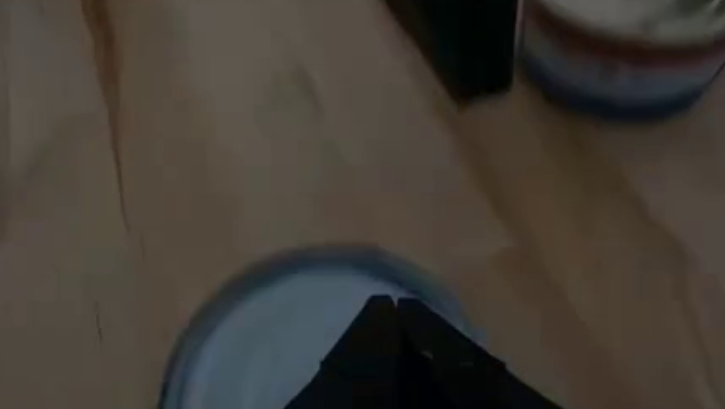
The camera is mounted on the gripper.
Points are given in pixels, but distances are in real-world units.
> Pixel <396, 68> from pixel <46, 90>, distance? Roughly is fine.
169 millimetres
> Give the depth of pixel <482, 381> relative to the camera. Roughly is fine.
70 millimetres
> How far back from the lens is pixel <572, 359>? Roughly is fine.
166 millimetres
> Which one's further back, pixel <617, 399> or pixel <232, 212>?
pixel <232, 212>
